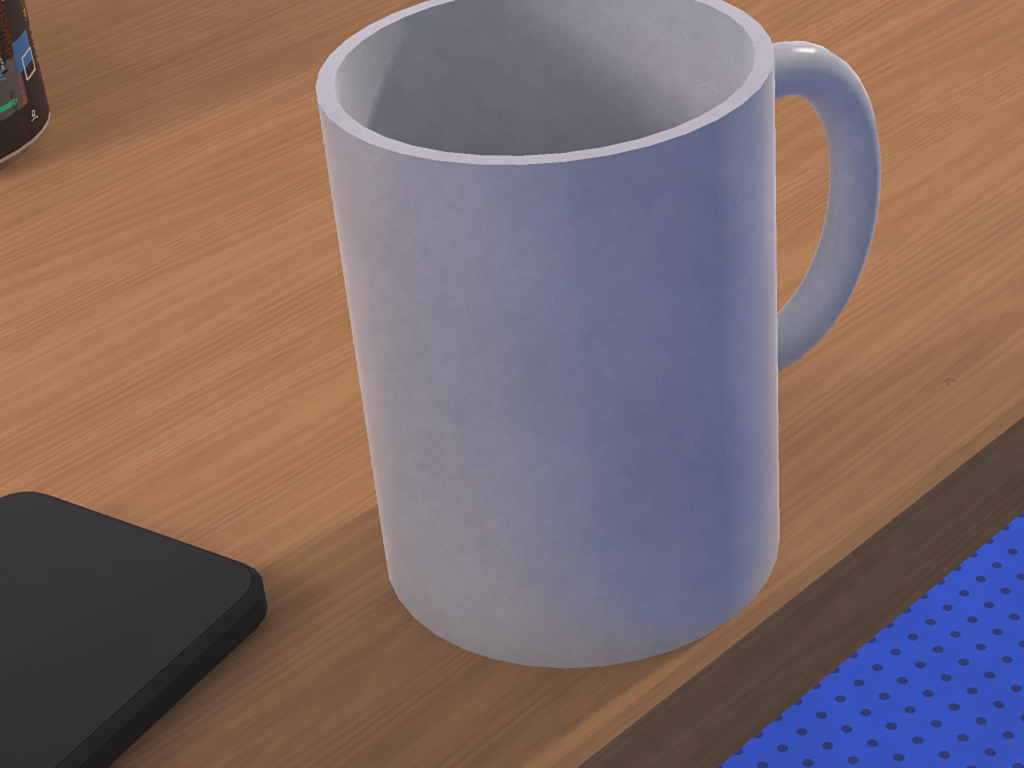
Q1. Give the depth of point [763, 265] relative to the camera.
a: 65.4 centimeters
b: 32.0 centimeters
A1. b

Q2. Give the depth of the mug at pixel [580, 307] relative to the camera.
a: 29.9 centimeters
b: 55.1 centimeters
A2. a

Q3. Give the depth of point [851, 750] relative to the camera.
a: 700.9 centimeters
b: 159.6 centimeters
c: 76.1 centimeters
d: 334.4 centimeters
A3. b

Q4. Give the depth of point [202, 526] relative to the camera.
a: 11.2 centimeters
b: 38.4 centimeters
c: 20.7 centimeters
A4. b

